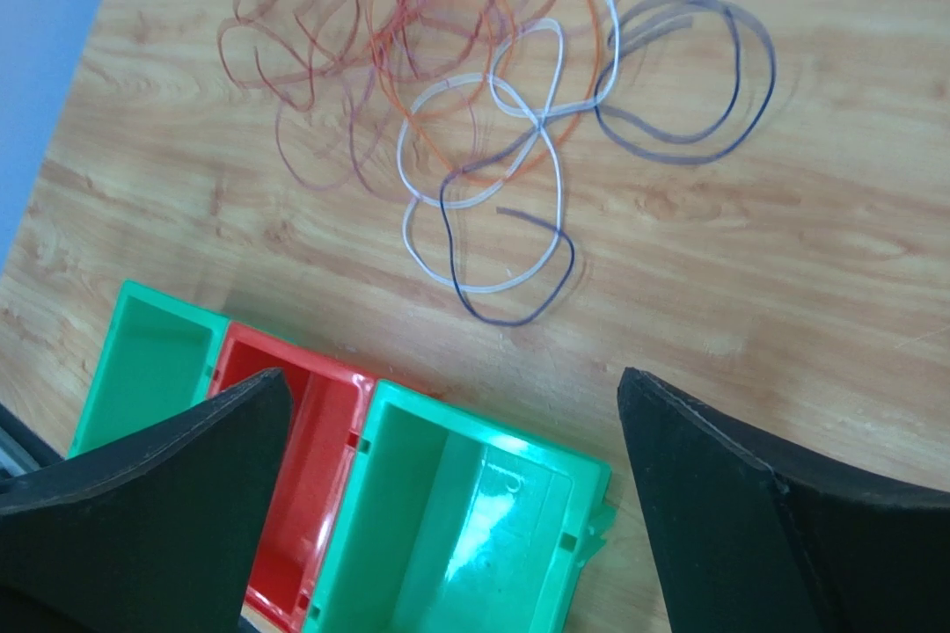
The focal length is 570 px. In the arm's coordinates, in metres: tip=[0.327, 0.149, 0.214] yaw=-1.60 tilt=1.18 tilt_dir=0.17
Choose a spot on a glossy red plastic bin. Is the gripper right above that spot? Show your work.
Glossy red plastic bin: at (288, 539)
Going straight down, the gripper lands at: (604, 421)
Error right in the picture: about -0.228 m
Error up in the picture: about -0.076 m
Picture right, in the arm's axes = (cos(yaw), sin(yaw)) = (cos(-1.60), sin(-1.60)) = (-0.029, -1.000)
Picture up, in the arm's axes = (-sin(yaw), cos(yaw)) = (1.000, -0.029)
Move = error right * picture right + error up * picture up = -0.228 * (-0.029, -1.000) + (-0.076) * (1.000, -0.029) = (-0.069, 0.230) m
Goal = tip + move = (0.327, 0.149) + (-0.069, 0.230) = (0.258, 0.379) m
Length of the move = sqrt((-0.069)^2 + 0.230^2) = 0.240 m
Lined up (within 0.02 m)? 0.240 >= 0.02, so no
